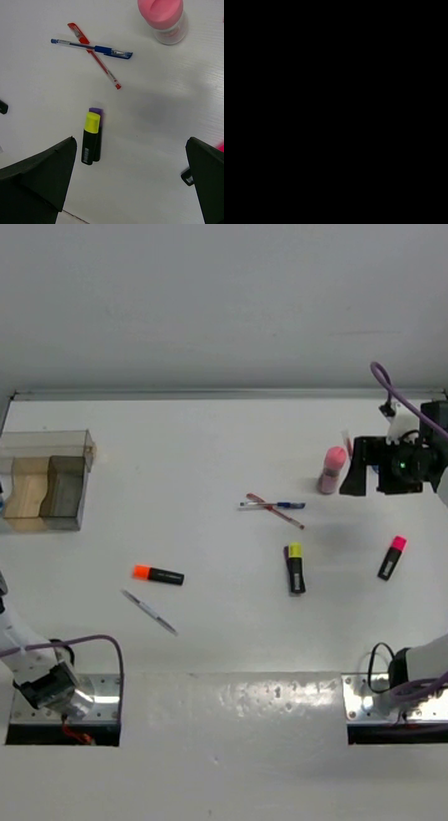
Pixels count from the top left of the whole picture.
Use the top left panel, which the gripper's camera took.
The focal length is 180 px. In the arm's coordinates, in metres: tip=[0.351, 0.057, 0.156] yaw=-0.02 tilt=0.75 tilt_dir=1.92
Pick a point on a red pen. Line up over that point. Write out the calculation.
Red pen: pixel (94, 55)
Where the gripper would land: (165, 111)
Gap right in the image ≈ -0.126 m
Gap up in the image ≈ 0.096 m
Image right, in the arm's axes = (cos(yaw), sin(yaw)) = (cos(-0.02), sin(-0.02)) = (1.000, -0.020)
Image up, in the arm's axes = (-sin(yaw), cos(yaw)) = (0.020, 1.000)
Move = gap right · image right + gap up · image up = -0.126 · (1.000, -0.020) + 0.096 · (0.020, 1.000) = (-0.124, 0.099) m
Target = tip + move = (0.351, 0.057) + (-0.124, 0.099) = (0.227, 0.156) m
Length of the move = √((-0.124)² + 0.099²) = 0.159 m
Lined up before moving (within 0.02 m)? 0.159 ≥ 0.02, so no
